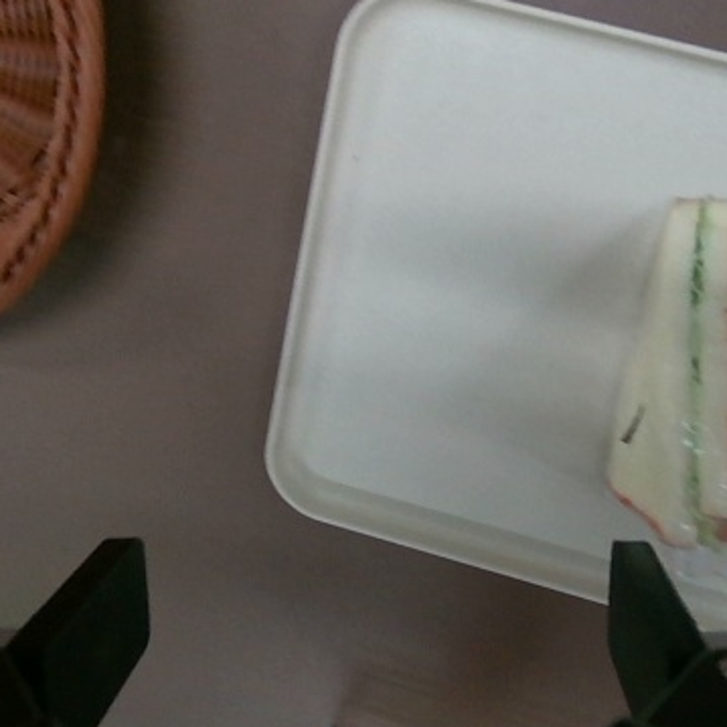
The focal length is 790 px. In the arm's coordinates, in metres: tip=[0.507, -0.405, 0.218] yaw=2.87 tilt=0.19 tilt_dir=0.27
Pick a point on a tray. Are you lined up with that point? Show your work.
Tray: at (476, 290)
Spot straight below the gripper: (489, 291)
Offset right in the image: about -0.006 m
Offset up in the image: about -0.001 m
Image right, in the arm's axes = (cos(yaw), sin(yaw)) = (cos(2.87), sin(2.87)) = (-0.963, 0.268)
Image up, in the arm's axes = (-sin(yaw), cos(yaw)) = (-0.268, -0.963)
Move = offset right * image right + offset up * image up = -0.006 * (-0.963, 0.268) + (-0.001) * (-0.268, -0.963) = (0.006, -0.001) m
New position = tip + move = (0.507, -0.405) + (0.006, -0.001) = (0.513, -0.406) m
Length of the move = sqrt(0.006^2 + (-0.001)^2) = 0.006 m
Lined up (within 0.02 m)? 0.006 < 0.02, so yes
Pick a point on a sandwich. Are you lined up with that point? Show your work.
Sandwich: at (713, 377)
Spot straight below the gripper: (489, 291)
Offset right in the image: about 0.091 m
Offset up in the image: about -0.014 m
Image right, in the arm's axes = (cos(yaw), sin(yaw)) = (cos(2.87), sin(2.87)) = (-0.963, 0.268)
Image up, in the arm's axes = (-sin(yaw), cos(yaw)) = (-0.268, -0.963)
Move = offset right * image right + offset up * image up = 0.091 * (-0.963, 0.268) + (-0.014) * (-0.268, -0.963) = (-0.084, 0.038) m
New position = tip + move = (0.507, -0.405) + (-0.084, 0.038) = (0.423, -0.367) m
Length of the move = sqrt((-0.084)^2 + 0.038^2) = 0.092 m
Lined up (within 0.02 m)? 0.092 >= 0.02, so no
